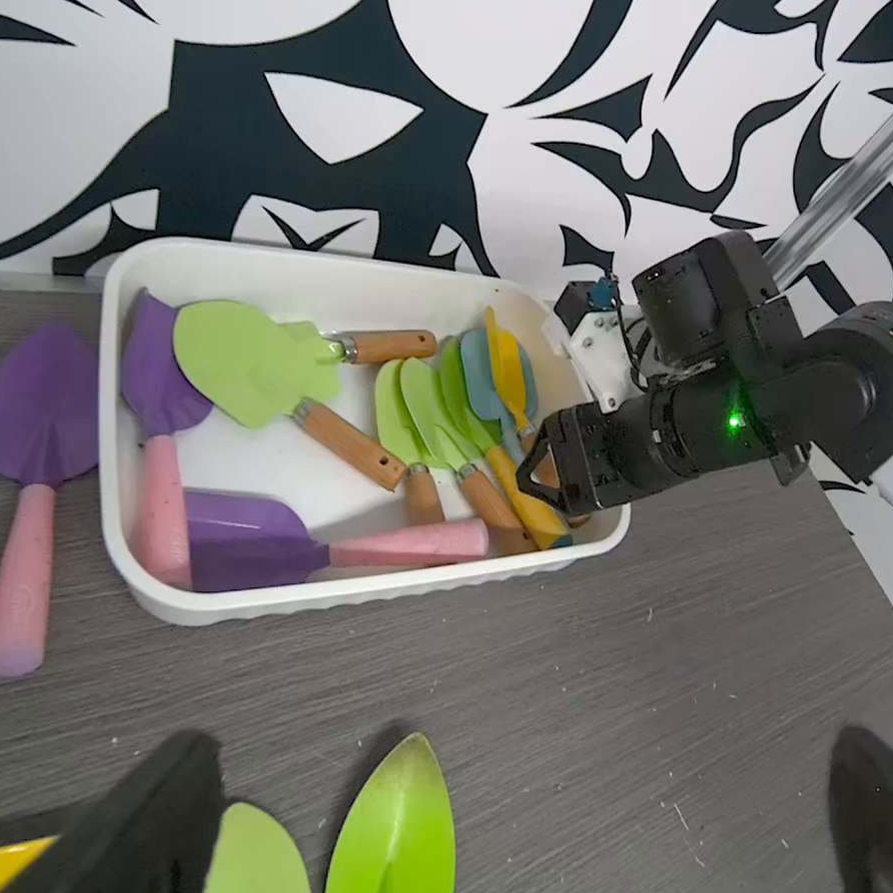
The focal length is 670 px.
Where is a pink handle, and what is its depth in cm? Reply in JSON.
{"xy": [19, 604], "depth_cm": 33.6}
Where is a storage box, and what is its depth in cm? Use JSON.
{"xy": [340, 293], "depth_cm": 53.7}
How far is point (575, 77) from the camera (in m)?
0.561
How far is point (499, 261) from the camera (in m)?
0.708
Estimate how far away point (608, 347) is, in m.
0.486
